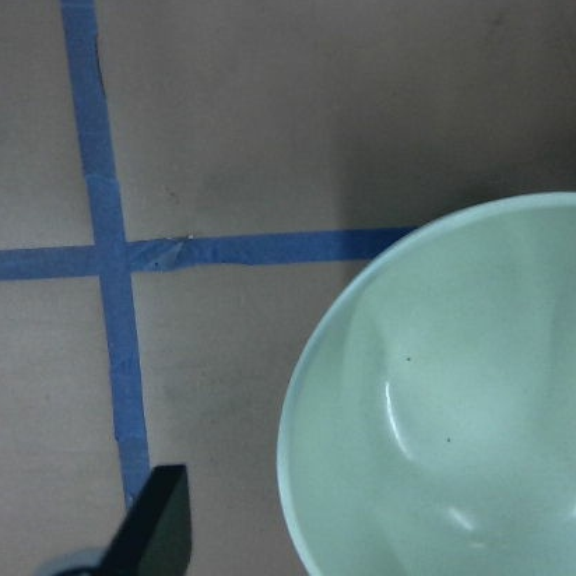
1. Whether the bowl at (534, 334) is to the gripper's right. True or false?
True.
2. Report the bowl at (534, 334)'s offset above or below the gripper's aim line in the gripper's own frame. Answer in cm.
up 2.2
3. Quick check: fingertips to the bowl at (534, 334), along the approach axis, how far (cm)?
5.3
